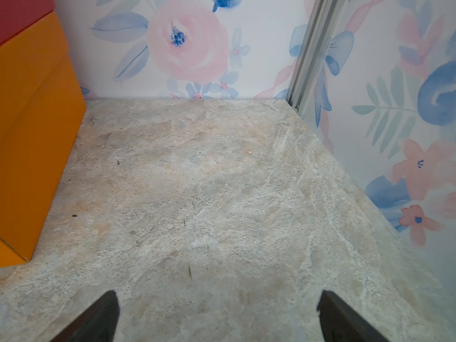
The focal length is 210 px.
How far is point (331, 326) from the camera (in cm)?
8.7
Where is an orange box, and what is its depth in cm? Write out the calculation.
Position in the image: (14, 105)
Edge pixels: (13, 37), (13, 264)
Apparent span = 264 - 37 = 227 px
True span ≈ 17.5 cm
Depth = focal length * true span / apparent span = 210 * 17.5 / 227 = 16.2 cm
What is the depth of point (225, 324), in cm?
15.5
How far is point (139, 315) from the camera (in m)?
0.154
